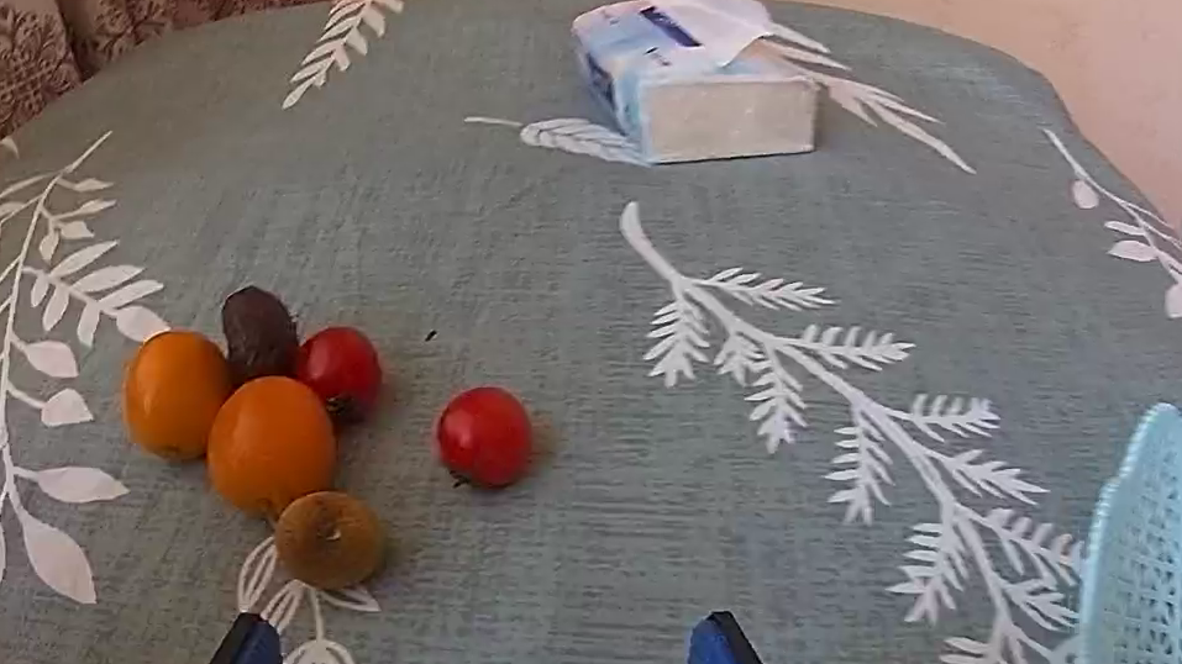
Before I do anything, I need to know how wide the small yellow-brown fruit at (325, 537) is. I need it in mm. -> 28 mm
Quick one: depth of the small yellow-brown fruit at (325, 537) (mm)? -> 182 mm
Determine the distance from the small yellow-brown fruit at (325, 537) to the tissue box at (682, 107). I need it in mm. -> 251 mm
